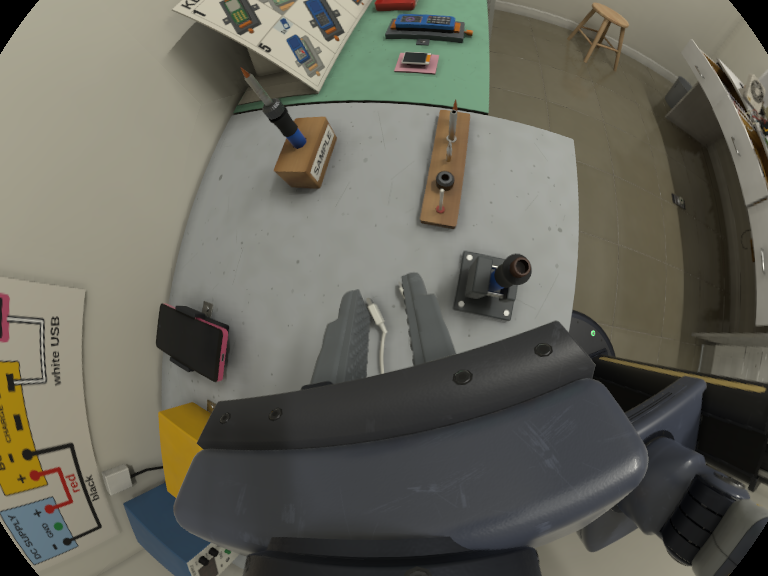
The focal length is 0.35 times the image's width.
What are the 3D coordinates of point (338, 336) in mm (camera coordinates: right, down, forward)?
(-20, 21, 114)

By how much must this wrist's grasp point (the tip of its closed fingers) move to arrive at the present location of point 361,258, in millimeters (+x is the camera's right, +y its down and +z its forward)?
(-28, -41, 173)

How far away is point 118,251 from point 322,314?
1.133 ft

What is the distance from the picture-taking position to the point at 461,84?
0.34 meters

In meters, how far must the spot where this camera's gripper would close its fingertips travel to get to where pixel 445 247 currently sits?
0.18

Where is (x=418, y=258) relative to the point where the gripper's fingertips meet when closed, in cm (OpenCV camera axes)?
(4.0, -4.0, 16.1)

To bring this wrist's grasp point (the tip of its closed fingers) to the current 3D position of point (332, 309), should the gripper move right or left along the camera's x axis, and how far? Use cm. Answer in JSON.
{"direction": "left", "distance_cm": 6.4}

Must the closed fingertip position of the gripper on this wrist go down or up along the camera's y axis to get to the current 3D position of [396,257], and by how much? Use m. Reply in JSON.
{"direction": "up", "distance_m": 0.041}

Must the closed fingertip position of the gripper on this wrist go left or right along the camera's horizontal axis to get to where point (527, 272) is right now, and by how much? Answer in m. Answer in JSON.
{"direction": "right", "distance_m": 0.103}

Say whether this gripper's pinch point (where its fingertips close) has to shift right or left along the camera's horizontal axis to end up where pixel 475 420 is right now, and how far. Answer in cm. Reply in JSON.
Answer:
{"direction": "right", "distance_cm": 1.8}

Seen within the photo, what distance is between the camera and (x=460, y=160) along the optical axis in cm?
31.1

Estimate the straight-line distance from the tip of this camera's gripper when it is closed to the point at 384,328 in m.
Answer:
0.15

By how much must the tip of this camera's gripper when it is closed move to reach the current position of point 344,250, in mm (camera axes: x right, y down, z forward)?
(-50, -52, 177)

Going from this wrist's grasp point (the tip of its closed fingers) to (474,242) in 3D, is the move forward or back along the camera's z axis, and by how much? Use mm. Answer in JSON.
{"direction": "forward", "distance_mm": 152}

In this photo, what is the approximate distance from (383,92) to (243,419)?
45.5cm

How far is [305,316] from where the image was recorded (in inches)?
13.10

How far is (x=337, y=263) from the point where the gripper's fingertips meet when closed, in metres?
0.19

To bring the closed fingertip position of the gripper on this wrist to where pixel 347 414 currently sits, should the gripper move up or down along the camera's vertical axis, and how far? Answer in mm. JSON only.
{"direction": "down", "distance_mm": 25}

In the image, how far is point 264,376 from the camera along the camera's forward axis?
1.096 feet

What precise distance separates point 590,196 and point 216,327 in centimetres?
151.9
